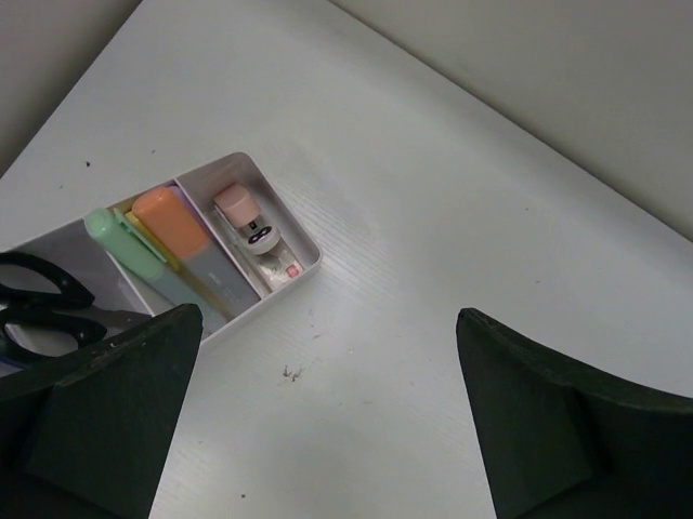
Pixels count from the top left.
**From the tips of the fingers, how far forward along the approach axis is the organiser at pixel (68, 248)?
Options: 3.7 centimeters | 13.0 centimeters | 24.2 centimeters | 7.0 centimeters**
7.0 centimeters

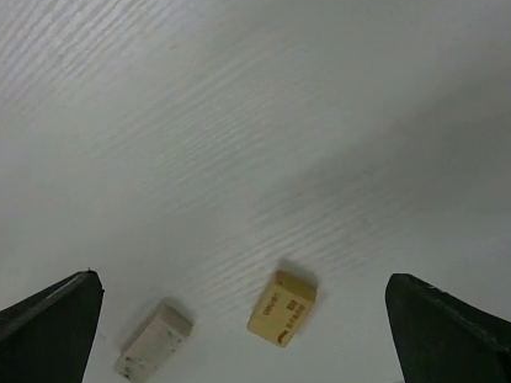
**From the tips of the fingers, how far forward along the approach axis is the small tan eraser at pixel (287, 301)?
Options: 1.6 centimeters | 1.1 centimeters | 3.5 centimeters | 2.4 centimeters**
3.5 centimeters

